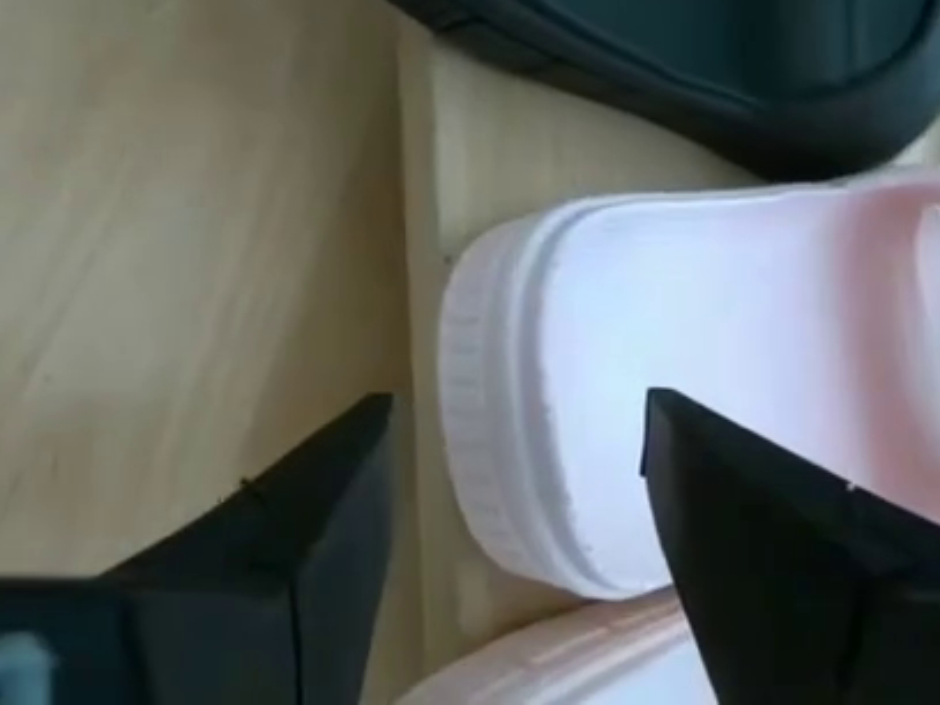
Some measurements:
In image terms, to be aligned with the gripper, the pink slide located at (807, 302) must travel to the left.
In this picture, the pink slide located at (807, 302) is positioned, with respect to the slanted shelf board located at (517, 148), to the right.
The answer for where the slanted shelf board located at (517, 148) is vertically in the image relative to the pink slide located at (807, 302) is up.
